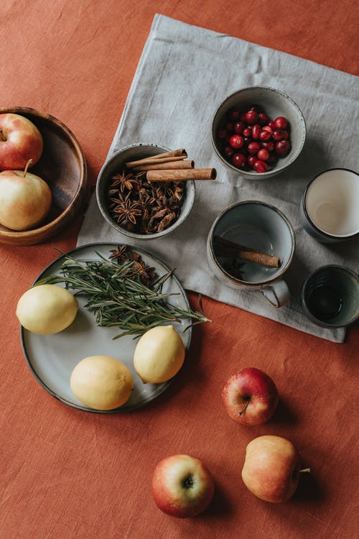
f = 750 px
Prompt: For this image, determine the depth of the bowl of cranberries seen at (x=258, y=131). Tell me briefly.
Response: About 93 cm from the camera.

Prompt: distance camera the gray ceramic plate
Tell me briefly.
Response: Maybe 93 cm.

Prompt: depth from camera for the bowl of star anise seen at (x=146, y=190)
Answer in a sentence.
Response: It's roughly 92 cm from the lens.

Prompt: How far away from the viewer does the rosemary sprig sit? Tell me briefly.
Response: Roughly 91 cm from the viewpoint.

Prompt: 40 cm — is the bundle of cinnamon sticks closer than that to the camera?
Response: Nope

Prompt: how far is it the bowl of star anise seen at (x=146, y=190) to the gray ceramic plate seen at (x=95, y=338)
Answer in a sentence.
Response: It comes to 19 cm.

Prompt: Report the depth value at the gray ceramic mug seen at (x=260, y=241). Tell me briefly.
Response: About 95 cm.

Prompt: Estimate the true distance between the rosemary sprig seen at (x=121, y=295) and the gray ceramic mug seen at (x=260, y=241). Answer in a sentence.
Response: My estimate is 19 cm.

